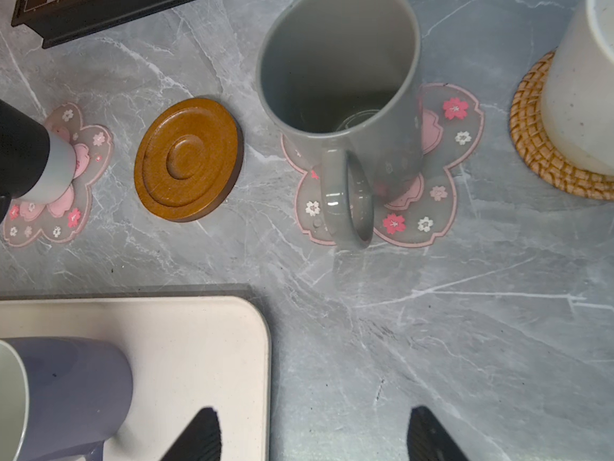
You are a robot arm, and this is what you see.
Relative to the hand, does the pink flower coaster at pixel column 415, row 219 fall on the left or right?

Right.

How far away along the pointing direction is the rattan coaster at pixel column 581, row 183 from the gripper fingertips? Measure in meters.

0.146 meters.

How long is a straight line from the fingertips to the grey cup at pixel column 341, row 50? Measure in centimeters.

18.9 centimeters.

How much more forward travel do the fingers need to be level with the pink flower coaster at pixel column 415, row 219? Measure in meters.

0.166 meters.

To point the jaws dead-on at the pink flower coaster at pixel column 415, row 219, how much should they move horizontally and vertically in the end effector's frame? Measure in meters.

Right by 0.076 meters; down by 0.026 meters.

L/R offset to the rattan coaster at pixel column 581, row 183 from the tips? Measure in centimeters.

Right by 17.1 centimeters.

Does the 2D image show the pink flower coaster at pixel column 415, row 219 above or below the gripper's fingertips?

Above.

